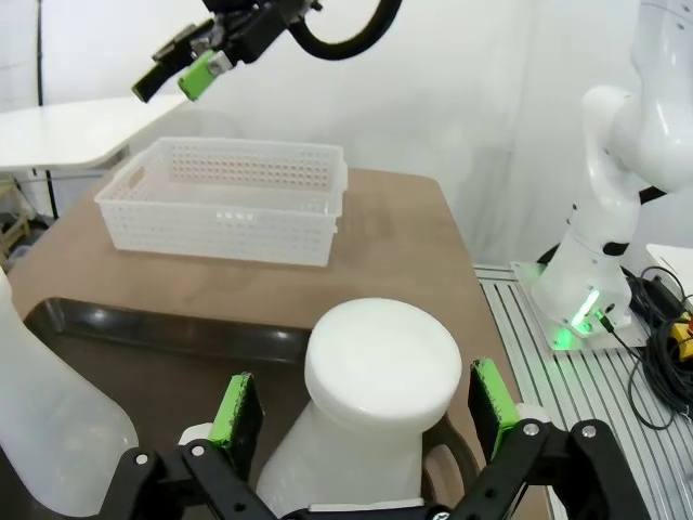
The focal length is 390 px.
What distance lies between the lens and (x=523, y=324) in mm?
663

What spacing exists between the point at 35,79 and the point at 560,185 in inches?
83.99

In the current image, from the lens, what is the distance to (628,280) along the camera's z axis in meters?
0.83

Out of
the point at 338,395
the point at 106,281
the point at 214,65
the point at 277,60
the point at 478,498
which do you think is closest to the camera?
the point at 478,498

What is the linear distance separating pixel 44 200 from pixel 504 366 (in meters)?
2.11

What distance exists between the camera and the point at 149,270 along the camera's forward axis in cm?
40.3

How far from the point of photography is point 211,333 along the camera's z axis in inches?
12.66

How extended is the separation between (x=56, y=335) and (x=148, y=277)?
0.12m

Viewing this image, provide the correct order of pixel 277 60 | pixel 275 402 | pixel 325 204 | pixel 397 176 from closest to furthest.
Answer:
1. pixel 275 402
2. pixel 325 204
3. pixel 397 176
4. pixel 277 60

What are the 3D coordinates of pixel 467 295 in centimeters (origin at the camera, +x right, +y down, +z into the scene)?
(13.7, 3.3, 43.1)

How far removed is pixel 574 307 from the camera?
0.65 m

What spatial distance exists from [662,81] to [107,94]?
151.9 centimetres

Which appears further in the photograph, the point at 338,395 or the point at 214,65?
the point at 214,65

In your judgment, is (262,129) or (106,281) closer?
(106,281)

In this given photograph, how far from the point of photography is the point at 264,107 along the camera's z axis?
1.21 metres

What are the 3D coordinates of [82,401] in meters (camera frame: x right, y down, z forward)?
(-0.156, 0.081, 0.187)

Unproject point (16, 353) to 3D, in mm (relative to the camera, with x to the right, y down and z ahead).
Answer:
(-157, 42, 137)

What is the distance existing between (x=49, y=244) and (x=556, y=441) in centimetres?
56.5

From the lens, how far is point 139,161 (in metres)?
0.47

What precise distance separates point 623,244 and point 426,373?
684 millimetres

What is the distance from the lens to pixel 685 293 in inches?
29.47

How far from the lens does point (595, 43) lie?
106.4 centimetres

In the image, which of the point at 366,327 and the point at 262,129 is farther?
the point at 262,129
